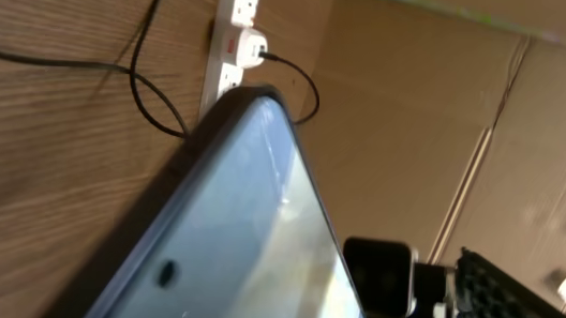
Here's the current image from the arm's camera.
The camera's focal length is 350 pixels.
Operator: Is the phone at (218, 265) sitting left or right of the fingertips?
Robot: left
